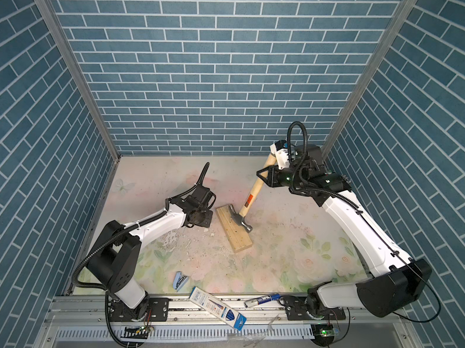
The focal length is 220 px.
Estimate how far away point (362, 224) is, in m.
0.464
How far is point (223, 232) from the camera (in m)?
0.938
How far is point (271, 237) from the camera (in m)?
0.932
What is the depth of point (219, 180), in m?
1.136
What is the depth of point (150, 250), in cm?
89.1
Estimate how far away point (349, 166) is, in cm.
104.7
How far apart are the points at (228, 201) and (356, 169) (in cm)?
60.5
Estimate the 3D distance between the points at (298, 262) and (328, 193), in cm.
48.3
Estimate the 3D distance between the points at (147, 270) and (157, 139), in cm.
66.8
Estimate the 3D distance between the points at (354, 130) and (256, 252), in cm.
72.2
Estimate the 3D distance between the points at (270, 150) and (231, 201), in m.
0.411
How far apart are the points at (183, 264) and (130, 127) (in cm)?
72.7
